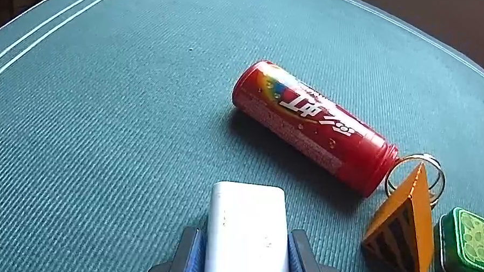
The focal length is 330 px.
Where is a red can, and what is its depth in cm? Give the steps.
Pixel: (309, 122)
Opposite edges: (242, 75), (385, 176)
Span in pixels = sqrt((385 - 242)**2 + (176 - 75)**2) = 175 px
Real span ~ 8.9 cm
Distance = focal length * real span / span in pixels = 330 * 8.9 / 175 = 16.8 cm
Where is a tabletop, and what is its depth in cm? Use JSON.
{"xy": [52, 136], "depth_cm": 14.5}
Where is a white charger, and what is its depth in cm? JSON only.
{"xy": [247, 244], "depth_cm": 11.0}
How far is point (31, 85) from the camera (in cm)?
16.3
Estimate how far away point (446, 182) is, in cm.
19.8
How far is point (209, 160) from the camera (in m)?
0.161
